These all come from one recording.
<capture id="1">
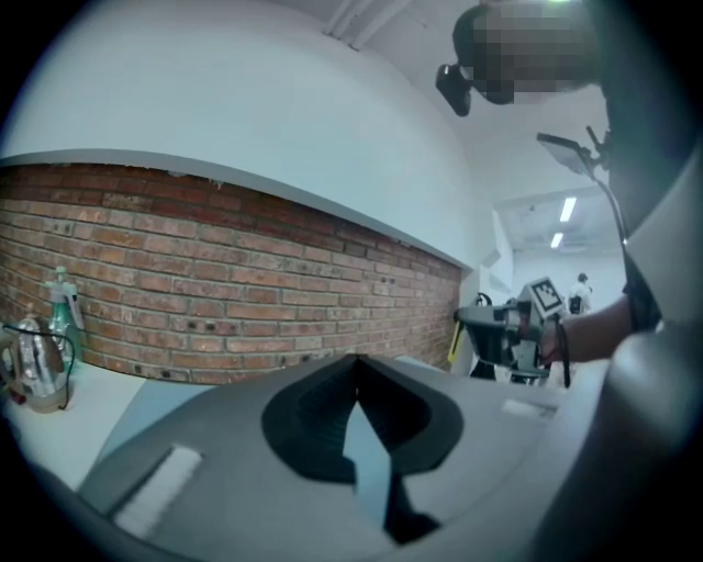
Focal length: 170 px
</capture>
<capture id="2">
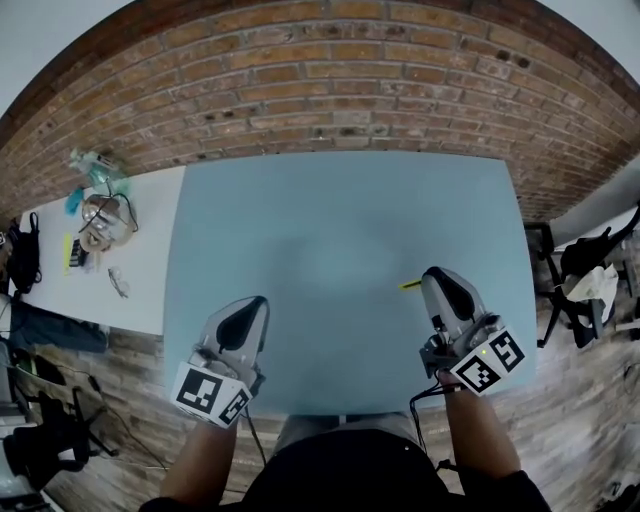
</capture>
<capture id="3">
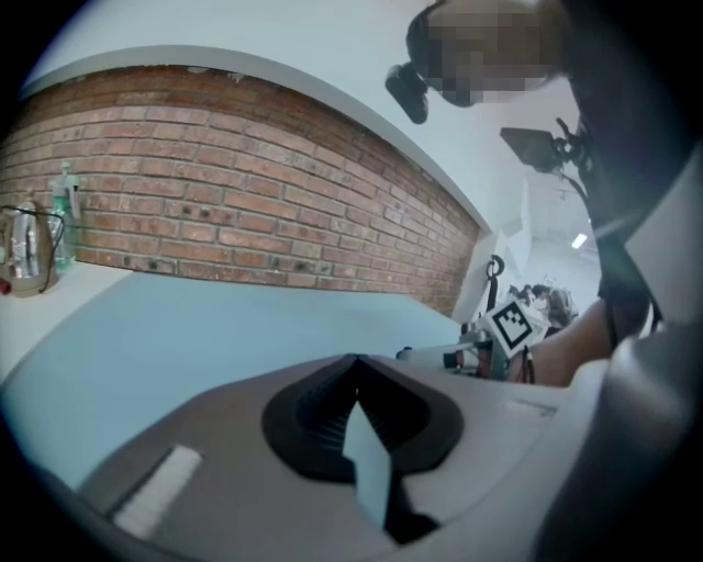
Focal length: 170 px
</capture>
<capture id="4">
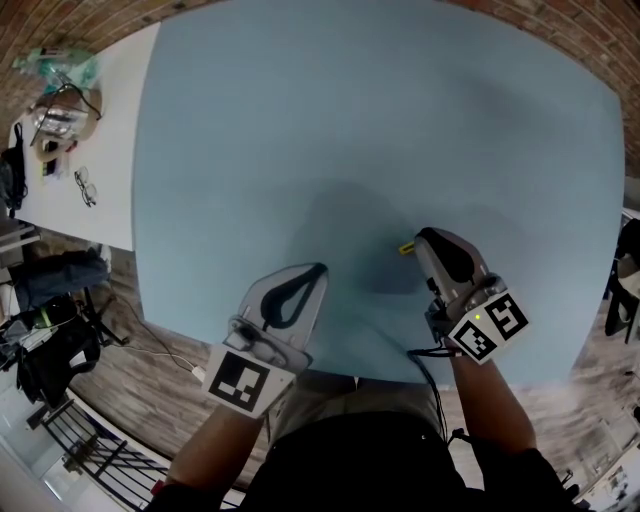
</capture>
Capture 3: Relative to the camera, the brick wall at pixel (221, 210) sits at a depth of 15.5 inches.
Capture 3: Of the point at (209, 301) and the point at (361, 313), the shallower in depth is the point at (209, 301).
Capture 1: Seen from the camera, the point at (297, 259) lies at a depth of 22.7 inches.
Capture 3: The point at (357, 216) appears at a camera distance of 25.0 inches.
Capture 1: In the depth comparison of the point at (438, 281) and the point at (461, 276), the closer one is the point at (438, 281).
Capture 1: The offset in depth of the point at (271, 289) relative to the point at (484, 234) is -32.4 inches.
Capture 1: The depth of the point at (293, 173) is 17.0 inches.
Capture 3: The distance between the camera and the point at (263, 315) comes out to 15.1 inches.
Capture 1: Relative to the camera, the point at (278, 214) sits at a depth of 21.0 inches.
